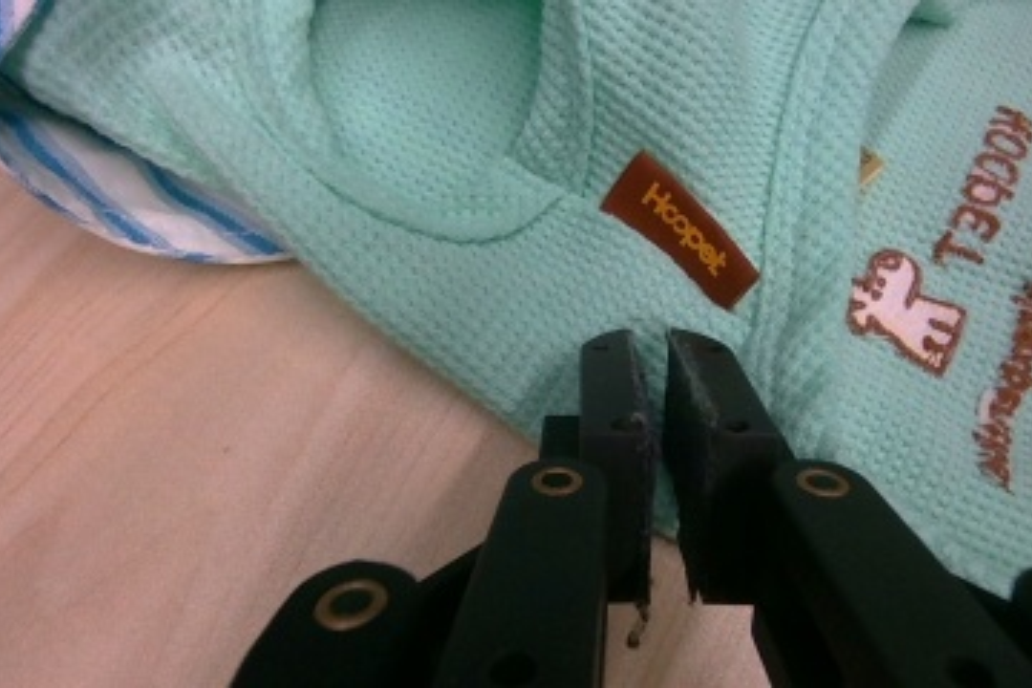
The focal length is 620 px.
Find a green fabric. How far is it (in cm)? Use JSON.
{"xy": [425, 130], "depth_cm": 11.0}
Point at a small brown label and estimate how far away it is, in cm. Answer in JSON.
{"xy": [652, 204], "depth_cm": 10.2}
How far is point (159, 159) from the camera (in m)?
0.097
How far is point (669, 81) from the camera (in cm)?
9.9
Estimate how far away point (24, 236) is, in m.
0.119
